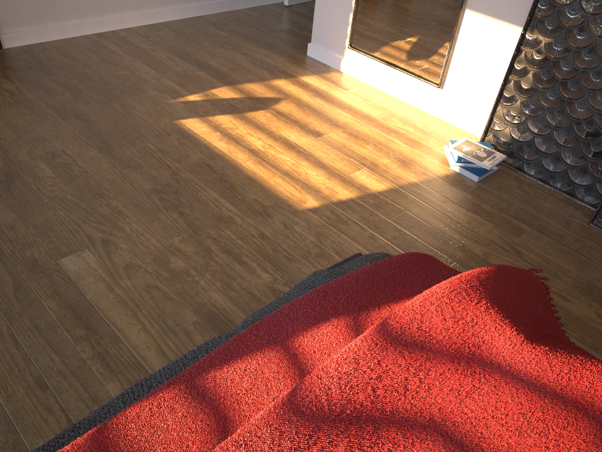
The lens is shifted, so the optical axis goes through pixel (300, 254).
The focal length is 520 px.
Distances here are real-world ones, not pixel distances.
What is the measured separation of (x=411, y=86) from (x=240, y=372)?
2.51m

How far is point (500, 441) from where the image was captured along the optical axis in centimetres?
76

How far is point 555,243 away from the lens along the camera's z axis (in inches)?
83.8

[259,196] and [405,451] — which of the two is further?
[259,196]

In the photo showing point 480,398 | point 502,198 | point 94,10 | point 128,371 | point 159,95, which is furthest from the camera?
point 94,10

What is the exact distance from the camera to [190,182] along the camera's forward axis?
86.8 inches

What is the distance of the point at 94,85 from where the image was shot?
2.82m

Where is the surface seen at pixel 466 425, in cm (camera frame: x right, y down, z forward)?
(25, 26, 78)

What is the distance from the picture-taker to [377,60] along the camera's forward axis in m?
3.04

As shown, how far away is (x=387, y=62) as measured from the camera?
9.88ft

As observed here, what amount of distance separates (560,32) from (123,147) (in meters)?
1.96

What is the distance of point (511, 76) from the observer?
2.41 meters

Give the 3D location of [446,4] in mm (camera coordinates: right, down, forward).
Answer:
(732, -1257, 2617)

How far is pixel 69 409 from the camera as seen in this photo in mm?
1365

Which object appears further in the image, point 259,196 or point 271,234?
point 259,196

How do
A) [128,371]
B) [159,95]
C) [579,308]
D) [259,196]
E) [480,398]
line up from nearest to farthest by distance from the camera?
[480,398]
[128,371]
[579,308]
[259,196]
[159,95]

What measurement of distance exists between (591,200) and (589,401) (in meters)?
1.78

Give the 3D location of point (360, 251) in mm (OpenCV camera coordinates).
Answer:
(226, -14, 1971)

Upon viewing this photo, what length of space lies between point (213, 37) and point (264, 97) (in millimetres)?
966

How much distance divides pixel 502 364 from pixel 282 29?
3.50 meters

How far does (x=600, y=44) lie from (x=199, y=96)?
1.91 meters

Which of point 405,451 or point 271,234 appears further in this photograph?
point 271,234

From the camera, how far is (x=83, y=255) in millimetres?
1811
